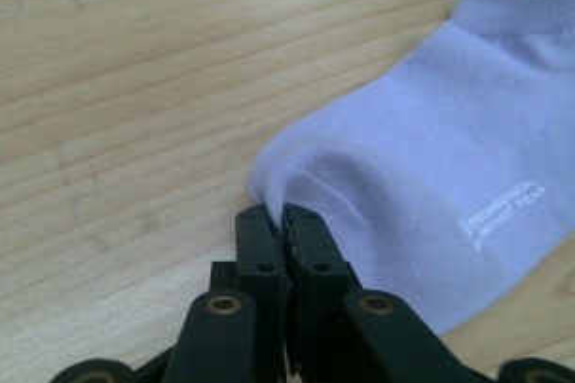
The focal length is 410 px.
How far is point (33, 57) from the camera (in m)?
0.147
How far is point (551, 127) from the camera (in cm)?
14.0
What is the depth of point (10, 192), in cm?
13.0
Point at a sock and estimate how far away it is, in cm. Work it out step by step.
Location: (458, 164)
Edges: (412, 51), (555, 243)
Size in pixels = sqrt((555 - 412)^2 + (243 - 51)^2) = 239 px
True size: about 8.2 cm
Depth = focal length * true size / size in pixels = 410 * 8.2 / 239 = 14.1 cm
